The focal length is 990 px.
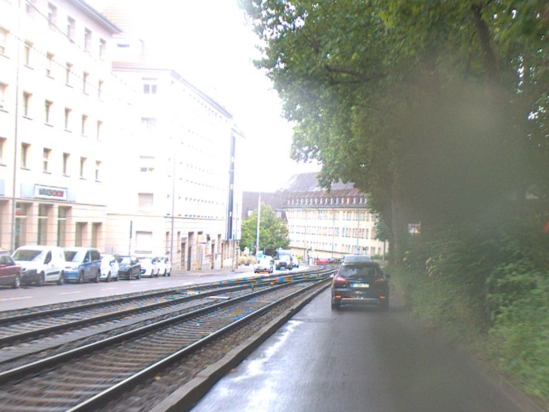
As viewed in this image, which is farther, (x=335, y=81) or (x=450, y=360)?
(x=335, y=81)

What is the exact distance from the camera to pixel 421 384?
40.6ft

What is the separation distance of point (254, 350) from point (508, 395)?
5882 millimetres

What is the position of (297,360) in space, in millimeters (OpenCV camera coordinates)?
(349, 2278, 15277)

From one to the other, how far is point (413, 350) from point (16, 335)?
8.07 meters

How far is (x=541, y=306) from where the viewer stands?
12.7 metres

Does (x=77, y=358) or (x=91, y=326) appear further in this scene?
(x=91, y=326)

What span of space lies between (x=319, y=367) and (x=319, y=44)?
1946cm

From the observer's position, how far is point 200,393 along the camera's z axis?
1073 centimetres

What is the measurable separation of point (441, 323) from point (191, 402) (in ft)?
40.5

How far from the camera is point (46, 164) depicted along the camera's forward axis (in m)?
62.8

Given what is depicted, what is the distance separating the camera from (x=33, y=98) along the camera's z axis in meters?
59.3

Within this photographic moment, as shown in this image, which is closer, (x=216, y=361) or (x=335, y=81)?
(x=216, y=361)

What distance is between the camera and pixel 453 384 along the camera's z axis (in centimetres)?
1232

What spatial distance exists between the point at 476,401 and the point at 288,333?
10.3 meters

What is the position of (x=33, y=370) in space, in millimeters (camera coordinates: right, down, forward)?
(-3083, 2015, 12970)

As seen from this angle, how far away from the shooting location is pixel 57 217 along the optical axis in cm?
6386

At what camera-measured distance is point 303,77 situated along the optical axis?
32735 millimetres

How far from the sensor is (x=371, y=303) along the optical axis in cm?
3044

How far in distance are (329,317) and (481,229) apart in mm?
8489

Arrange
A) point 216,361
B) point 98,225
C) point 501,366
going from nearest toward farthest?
point 501,366 < point 216,361 < point 98,225

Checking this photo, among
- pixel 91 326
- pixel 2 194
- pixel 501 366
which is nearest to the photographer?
pixel 501 366

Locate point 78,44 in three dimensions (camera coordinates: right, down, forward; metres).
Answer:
(-12.80, -10.05, 67.19)
